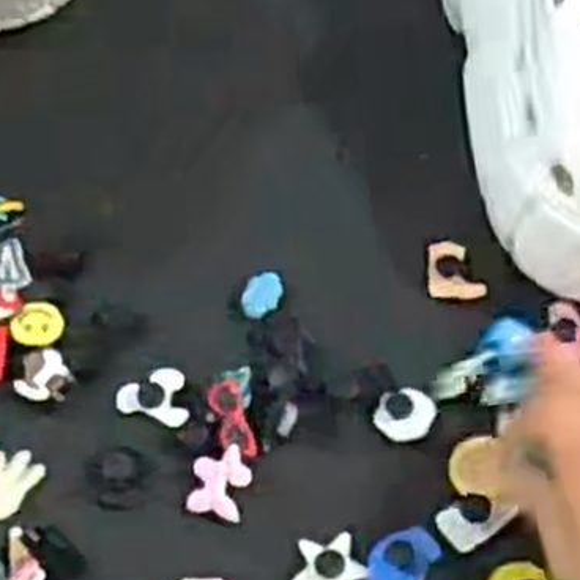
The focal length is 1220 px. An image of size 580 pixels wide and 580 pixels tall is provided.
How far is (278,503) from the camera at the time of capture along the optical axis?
0.477m

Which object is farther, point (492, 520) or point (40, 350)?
point (40, 350)

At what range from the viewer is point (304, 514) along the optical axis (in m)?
0.474

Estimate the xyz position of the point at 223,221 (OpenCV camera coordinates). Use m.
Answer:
(-0.030, -0.030, 0.541)

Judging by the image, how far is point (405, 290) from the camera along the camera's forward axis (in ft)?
1.734

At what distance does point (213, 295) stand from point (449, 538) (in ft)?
0.476

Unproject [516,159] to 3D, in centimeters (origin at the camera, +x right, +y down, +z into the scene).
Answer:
(9.6, -5.5, 51.5)

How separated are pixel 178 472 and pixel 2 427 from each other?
3.04 inches

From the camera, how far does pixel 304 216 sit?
0.540 meters

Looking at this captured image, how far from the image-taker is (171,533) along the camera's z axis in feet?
1.539

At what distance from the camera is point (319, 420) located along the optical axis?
1.620ft

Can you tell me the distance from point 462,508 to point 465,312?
94 millimetres

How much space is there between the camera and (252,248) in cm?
53.5

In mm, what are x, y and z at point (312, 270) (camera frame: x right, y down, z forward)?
(10, -8, 530)

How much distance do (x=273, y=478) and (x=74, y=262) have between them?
0.133 meters

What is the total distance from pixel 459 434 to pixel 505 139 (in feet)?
0.424

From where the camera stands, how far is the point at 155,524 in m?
0.471

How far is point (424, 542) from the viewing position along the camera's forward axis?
46.1cm

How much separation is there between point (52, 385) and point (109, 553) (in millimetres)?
79
